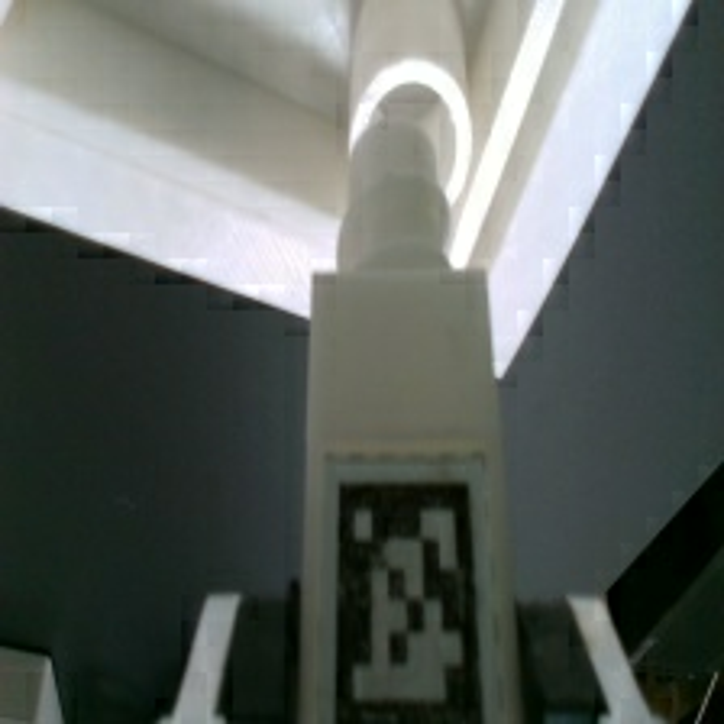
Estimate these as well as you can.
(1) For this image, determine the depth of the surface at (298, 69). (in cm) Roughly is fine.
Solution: about 15 cm
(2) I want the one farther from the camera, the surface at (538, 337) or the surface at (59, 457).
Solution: the surface at (59, 457)
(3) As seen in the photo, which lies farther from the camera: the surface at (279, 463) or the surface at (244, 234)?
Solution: the surface at (279, 463)
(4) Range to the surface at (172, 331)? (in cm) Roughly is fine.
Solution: about 21 cm
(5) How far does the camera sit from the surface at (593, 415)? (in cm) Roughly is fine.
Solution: about 24 cm
